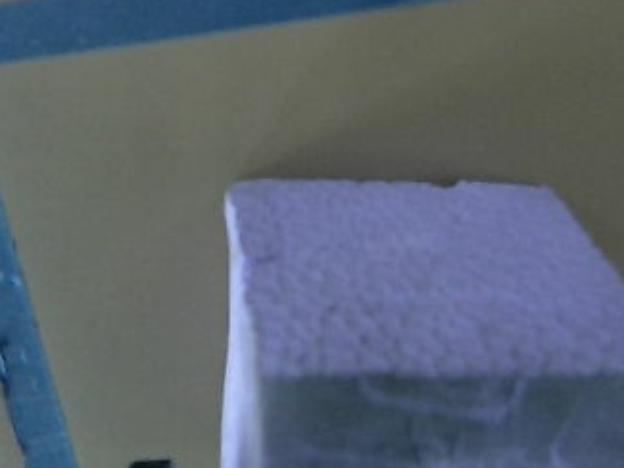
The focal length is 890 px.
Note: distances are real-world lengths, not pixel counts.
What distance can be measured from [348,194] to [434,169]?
0.061ft

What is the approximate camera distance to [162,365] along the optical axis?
0.578 feet

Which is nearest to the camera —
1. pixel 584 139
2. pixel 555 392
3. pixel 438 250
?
pixel 555 392

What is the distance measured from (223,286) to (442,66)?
0.190ft

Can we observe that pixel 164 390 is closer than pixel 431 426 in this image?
No

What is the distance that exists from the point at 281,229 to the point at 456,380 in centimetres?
4.3

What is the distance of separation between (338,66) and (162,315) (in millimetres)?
59

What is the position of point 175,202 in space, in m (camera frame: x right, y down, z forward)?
(-0.025, -0.006, 0.161)

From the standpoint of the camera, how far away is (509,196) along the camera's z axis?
0.158 metres

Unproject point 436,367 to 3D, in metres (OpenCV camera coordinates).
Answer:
(0.016, 0.017, 0.113)

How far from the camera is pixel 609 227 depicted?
0.172 m

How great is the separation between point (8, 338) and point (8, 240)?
0.069 feet

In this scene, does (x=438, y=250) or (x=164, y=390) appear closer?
(x=438, y=250)

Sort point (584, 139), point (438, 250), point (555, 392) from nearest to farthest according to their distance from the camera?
1. point (555, 392)
2. point (438, 250)
3. point (584, 139)

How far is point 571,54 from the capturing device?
155mm

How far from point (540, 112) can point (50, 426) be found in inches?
4.46

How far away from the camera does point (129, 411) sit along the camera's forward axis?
18.1 cm

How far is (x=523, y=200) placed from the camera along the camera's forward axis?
158 mm

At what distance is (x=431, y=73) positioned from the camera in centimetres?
15.4

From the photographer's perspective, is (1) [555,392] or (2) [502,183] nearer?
(1) [555,392]

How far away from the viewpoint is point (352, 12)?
0.148 meters

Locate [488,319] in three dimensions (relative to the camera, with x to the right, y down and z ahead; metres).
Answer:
(0.024, 0.012, 0.122)

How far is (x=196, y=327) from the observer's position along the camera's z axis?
0.173 meters
